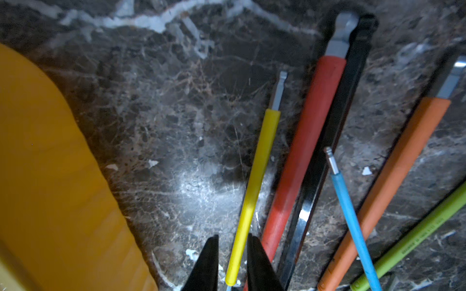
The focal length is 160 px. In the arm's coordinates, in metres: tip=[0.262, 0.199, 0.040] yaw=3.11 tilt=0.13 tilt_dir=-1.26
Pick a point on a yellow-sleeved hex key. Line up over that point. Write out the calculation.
Yellow-sleeved hex key: at (255, 181)
Spot straight below the gripper: (233, 204)
Error right in the picture ≈ 0.015 m
Error up in the picture ≈ 0.023 m
Picture right, in the arm's axes = (cos(yaw), sin(yaw)) = (cos(3.11), sin(3.11)) = (-1.000, 0.032)
Picture up, in the arm's axes = (-sin(yaw), cos(yaw)) = (-0.032, -1.000)
Move = error right × picture right + error up × picture up = 0.015 × (-1.000, 0.032) + 0.023 × (-0.032, -1.000) = (-0.016, -0.023) m
New position = tip + move = (0.262, 0.199) + (-0.016, -0.023) = (0.246, 0.176) m
Distance to move = √((-0.016)² + (-0.023)²) = 0.028 m
Lined up already (within 0.02 m)? 0.028 ≥ 0.02, so no
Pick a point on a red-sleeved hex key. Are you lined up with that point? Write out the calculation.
Red-sleeved hex key: at (302, 150)
Spot straight below the gripper: (233, 204)
Error right in the picture ≈ 0.043 m
Error up in the picture ≈ 0.044 m
Picture right, in the arm's axes = (cos(yaw), sin(yaw)) = (cos(3.11), sin(3.11)) = (-1.000, 0.032)
Picture up, in the arm's axes = (-sin(yaw), cos(yaw)) = (-0.032, -1.000)
Move = error right × picture right + error up × picture up = 0.043 × (-1.000, 0.032) + 0.044 × (-0.032, -1.000) = (-0.044, -0.043) m
New position = tip + move = (0.262, 0.199) + (-0.044, -0.043) = (0.218, 0.156) m
Distance to move = √((-0.044)² + (-0.043)²) = 0.062 m
Lined up (within 0.02 m)? 0.062 ≥ 0.02, so no
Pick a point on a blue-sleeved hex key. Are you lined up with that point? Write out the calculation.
Blue-sleeved hex key: at (350, 209)
Spot straight below the gripper: (233, 204)
Error right in the picture ≈ 0.077 m
Error up in the picture ≈ 0.009 m (measured in the arm's xy plane; from this camera angle, the point appears below the landing spot)
Picture right, in the arm's axes = (cos(yaw), sin(yaw)) = (cos(3.11), sin(3.11)) = (-1.000, 0.032)
Picture up, in the arm's axes = (-sin(yaw), cos(yaw)) = (-0.032, -1.000)
Move = error right × picture right + error up × picture up = 0.077 × (-1.000, 0.032) + 0.009 × (-0.032, -1.000) = (-0.077, -0.007) m
New position = tip + move = (0.262, 0.199) + (-0.077, -0.007) = (0.185, 0.192) m
Distance to move = √((-0.077)² + (-0.007)²) = 0.077 m
Lined up (within 0.02 m)? 0.077 ≥ 0.02, so no
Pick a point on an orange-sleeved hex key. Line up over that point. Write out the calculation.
Orange-sleeved hex key: at (393, 176)
Spot straight below the gripper: (233, 204)
Error right in the picture ≈ 0.103 m
Error up in the picture ≈ 0.029 m
Picture right, in the arm's axes = (cos(yaw), sin(yaw)) = (cos(3.11), sin(3.11)) = (-1.000, 0.032)
Picture up, in the arm's axes = (-sin(yaw), cos(yaw)) = (-0.032, -1.000)
Move = error right × picture right + error up × picture up = 0.103 × (-1.000, 0.032) + 0.029 × (-0.032, -1.000) = (-0.104, -0.026) m
New position = tip + move = (0.262, 0.199) + (-0.104, -0.026) = (0.158, 0.173) m
Distance to move = √((-0.104)² + (-0.026)²) = 0.107 m
Lined up already (within 0.02 m)? 0.107 ≥ 0.02, so no
